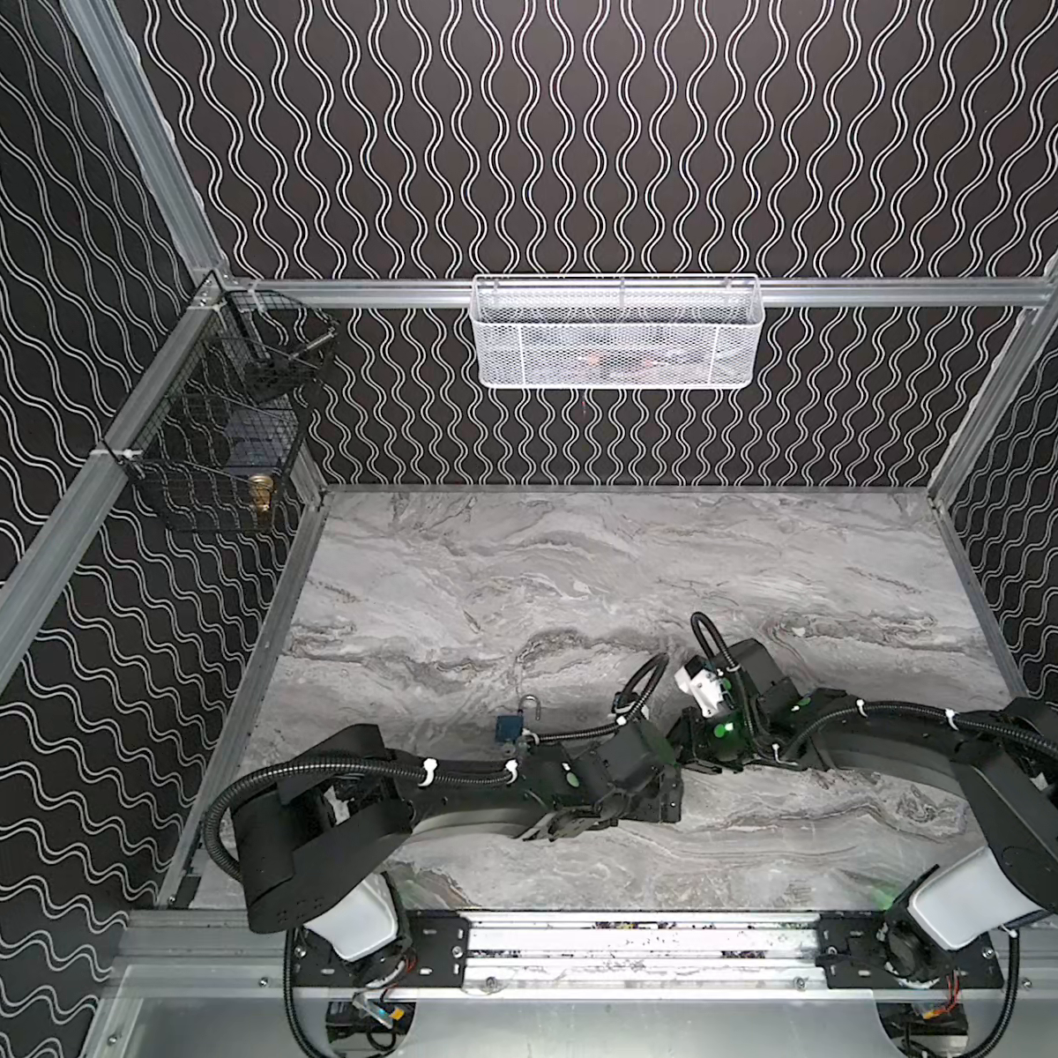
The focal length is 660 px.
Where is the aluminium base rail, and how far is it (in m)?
(505, 957), 0.768 m
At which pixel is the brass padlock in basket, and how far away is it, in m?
(261, 484), 0.826 m
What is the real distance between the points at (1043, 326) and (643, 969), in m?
1.031
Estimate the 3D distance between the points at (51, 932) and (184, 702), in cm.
28.5
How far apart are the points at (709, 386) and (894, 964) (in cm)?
74.2
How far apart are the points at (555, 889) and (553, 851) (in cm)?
4.4
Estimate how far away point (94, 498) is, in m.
0.676
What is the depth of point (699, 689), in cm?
85.0
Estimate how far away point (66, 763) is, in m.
0.688
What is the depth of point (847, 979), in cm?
74.0
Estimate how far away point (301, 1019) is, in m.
0.717
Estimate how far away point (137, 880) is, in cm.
79.6
